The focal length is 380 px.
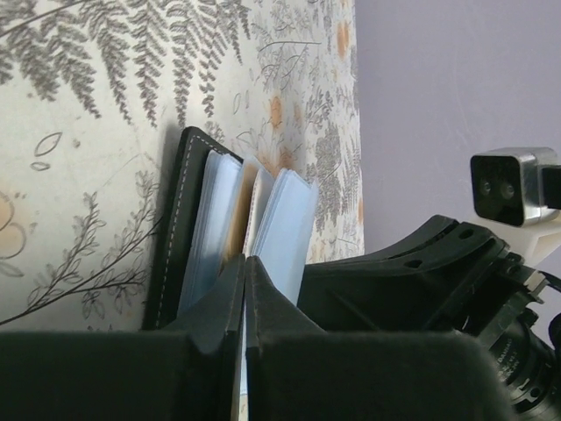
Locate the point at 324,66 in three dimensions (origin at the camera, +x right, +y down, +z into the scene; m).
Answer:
(0.040, -0.133, 0.351)

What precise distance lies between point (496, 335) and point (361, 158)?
1.452ft

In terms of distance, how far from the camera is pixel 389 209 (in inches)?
24.65

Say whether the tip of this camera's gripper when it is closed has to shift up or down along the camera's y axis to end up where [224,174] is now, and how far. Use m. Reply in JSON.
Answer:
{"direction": "up", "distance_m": 0.034}

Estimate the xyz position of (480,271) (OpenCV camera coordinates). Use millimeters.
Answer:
(101, 31, 197)

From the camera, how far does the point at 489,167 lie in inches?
9.12

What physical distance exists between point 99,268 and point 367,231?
1.907 feet

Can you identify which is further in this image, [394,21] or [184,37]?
[394,21]

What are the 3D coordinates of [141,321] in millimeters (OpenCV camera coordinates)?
(-46, 37, 121)

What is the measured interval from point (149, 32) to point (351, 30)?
42.4 centimetres

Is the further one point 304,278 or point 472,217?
point 472,217

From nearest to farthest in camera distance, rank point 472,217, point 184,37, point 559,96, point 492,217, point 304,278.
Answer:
point 184,37 → point 304,278 → point 492,217 → point 559,96 → point 472,217

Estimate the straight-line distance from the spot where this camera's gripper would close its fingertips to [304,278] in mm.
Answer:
59

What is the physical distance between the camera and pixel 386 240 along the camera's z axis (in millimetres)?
646

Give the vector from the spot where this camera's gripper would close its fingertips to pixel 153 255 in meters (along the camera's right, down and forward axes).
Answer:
(-0.030, -0.005, -0.022)

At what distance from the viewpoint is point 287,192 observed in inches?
6.55

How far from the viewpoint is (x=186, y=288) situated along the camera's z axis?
13.5 cm

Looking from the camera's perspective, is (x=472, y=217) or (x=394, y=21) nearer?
(x=394, y=21)

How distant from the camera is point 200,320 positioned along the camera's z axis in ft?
0.269

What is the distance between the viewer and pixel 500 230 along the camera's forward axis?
228mm

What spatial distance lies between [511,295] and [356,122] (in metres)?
0.371

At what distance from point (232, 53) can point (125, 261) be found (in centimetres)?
11.6

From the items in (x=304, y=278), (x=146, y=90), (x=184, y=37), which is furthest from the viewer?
(x=304, y=278)

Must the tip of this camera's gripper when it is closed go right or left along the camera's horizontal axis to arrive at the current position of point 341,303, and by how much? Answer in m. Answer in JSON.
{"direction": "right", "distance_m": 0.045}

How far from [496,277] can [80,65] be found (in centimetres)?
20.5

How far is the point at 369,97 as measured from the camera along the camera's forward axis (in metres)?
0.576

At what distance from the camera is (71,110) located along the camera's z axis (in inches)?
3.71
